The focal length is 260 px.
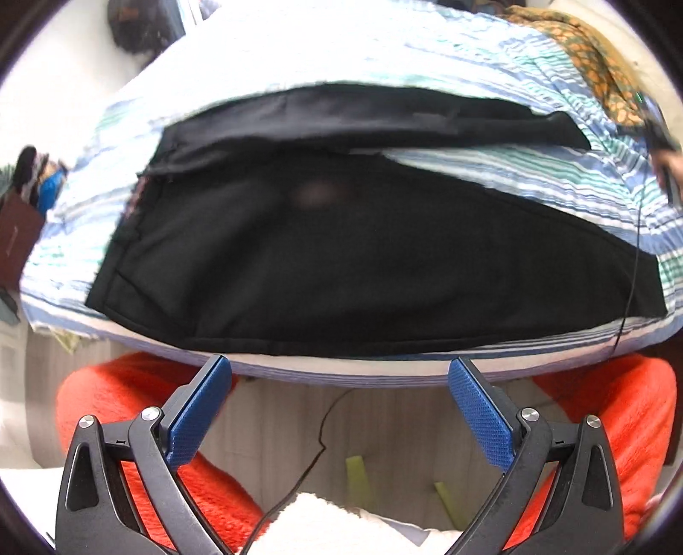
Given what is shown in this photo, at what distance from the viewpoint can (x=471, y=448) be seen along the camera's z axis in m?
0.588

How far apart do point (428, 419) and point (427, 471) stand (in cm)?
16.5

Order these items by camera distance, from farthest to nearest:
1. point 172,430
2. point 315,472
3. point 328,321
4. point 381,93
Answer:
point 315,472 > point 381,93 > point 328,321 > point 172,430

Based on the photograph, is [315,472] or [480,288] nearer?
[480,288]

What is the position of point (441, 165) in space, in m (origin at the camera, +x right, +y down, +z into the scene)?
(0.115, -0.131, 0.260)

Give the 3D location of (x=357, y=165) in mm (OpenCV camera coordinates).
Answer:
(21, -124, 260)

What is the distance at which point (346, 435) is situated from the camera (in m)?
0.627

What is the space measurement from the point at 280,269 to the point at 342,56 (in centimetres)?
39.7

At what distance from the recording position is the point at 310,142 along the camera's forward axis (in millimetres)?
264

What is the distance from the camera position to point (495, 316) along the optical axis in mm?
209

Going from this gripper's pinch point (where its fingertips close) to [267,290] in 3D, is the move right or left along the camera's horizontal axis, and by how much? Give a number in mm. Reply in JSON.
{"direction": "left", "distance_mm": 60}

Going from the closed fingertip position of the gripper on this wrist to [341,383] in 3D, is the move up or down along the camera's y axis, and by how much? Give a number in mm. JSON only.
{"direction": "down", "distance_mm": 55}

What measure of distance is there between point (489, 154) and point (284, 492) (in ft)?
2.905

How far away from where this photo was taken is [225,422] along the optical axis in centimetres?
64.4

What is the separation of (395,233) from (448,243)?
51 millimetres

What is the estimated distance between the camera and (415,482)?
565 millimetres

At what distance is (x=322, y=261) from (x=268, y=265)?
48 mm

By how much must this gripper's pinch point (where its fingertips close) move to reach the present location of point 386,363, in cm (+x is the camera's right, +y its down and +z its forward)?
(4.1, 3.4, 8.6)

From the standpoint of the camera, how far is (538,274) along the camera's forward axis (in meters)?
0.215

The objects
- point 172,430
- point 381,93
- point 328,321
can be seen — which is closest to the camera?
point 172,430

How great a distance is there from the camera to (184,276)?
223 millimetres

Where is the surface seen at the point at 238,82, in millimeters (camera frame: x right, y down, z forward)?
(-170, -341, 330)

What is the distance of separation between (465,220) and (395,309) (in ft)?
0.379

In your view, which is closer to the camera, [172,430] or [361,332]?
[172,430]

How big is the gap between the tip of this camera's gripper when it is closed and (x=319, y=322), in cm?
8.4

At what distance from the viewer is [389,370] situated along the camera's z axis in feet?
0.707

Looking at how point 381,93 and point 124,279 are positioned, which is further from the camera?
point 381,93
